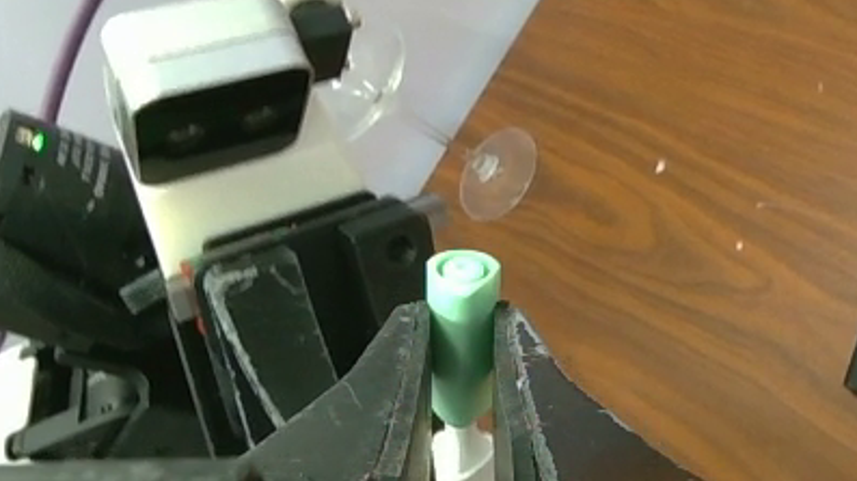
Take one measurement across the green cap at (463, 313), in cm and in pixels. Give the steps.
Physical span ≈ 3.1 cm
Edge pixels: (463, 251), (463, 425)
Span in the image = 425 - 251 = 174 px
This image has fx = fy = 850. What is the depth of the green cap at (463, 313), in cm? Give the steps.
Distance from the camera = focal length × physical span / span in the image = 850 × 3.1 / 174 = 15.1 cm
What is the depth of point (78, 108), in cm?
61.1
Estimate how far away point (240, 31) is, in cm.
19.1
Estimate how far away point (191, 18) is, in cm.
18.8
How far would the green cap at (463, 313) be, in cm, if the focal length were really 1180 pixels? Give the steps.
Distance from the camera = focal length × physical span / span in the image = 1180 × 3.1 / 174 = 21.0 cm
